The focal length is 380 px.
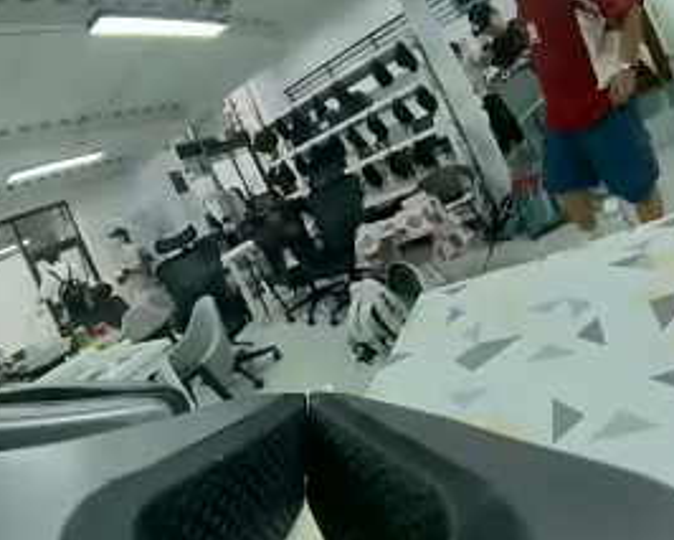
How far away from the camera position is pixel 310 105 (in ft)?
11.615

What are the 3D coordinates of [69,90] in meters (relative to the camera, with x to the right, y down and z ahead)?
(-2.593, -1.667, 2.940)

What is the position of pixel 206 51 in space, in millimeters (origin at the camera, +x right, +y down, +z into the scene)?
(-1421, -2356, 3609)

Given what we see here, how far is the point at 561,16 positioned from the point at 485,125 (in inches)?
89.22

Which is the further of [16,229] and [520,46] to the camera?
[16,229]

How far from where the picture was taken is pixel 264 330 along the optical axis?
3392 millimetres

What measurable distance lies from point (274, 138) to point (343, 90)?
103.7cm

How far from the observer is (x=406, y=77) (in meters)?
3.059

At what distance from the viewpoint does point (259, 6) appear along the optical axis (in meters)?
3.217

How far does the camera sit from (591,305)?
63.2cm

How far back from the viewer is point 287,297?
13.231 ft

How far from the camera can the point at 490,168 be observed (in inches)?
137.24

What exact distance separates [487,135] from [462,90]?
50.2 cm

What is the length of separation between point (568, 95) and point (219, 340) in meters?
1.736

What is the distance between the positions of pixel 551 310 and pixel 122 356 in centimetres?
128.5

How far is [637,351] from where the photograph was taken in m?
0.486

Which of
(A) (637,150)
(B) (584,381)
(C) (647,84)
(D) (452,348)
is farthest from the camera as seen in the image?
(C) (647,84)

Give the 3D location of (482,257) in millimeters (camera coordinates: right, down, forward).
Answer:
(1077, -76, 2788)

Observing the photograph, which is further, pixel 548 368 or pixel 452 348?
pixel 452 348

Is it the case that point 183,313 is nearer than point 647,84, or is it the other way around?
point 183,313

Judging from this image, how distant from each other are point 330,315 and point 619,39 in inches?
99.64

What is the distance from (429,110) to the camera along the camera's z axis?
3080 millimetres

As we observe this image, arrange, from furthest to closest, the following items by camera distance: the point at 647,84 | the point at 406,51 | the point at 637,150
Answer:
the point at 647,84 → the point at 406,51 → the point at 637,150
